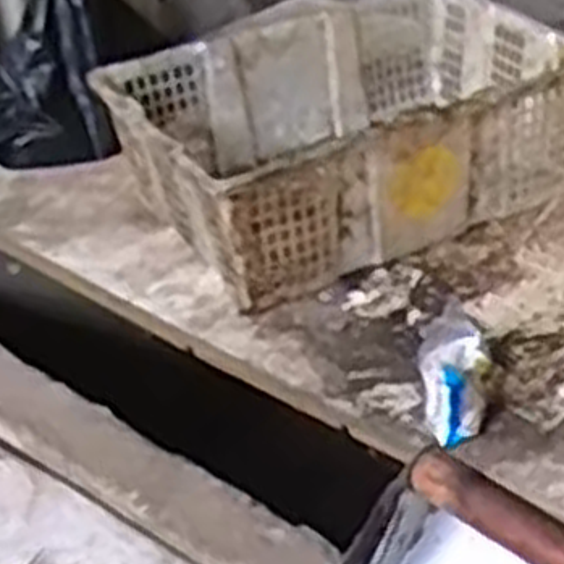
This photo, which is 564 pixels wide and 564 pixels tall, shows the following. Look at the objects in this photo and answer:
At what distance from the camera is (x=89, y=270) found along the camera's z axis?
138.9cm

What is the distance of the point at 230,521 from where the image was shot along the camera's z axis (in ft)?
3.400

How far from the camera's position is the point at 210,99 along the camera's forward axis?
1.478m

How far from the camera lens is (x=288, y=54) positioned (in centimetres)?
149.6

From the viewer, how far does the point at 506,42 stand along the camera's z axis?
143.3 centimetres

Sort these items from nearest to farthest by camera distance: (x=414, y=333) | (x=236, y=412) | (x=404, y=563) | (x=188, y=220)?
(x=404, y=563), (x=414, y=333), (x=188, y=220), (x=236, y=412)

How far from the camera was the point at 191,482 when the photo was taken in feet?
3.565

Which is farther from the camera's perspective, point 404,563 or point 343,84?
point 343,84

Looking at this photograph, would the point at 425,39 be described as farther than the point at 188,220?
Yes

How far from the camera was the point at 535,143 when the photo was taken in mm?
1337

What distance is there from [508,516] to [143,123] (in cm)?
82.8

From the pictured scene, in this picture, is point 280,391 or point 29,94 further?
point 29,94

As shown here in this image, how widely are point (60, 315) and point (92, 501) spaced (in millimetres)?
558

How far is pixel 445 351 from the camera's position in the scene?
1.076m

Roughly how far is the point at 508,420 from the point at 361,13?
662mm

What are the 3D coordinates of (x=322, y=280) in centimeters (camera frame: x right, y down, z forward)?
(4.2, -0.2, 127.0)

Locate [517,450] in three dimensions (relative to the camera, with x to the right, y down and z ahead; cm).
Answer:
(19.8, 14.1, 102.4)

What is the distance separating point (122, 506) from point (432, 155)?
46.6 centimetres

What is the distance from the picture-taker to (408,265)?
129.2 cm

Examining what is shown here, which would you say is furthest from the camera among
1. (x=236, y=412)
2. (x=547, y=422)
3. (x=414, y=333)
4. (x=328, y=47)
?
(x=236, y=412)

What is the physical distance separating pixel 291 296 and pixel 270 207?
0.115 meters

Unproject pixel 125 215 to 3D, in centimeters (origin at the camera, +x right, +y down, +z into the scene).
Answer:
(-18.0, -7.7, 145.2)

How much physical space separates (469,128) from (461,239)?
0.417ft
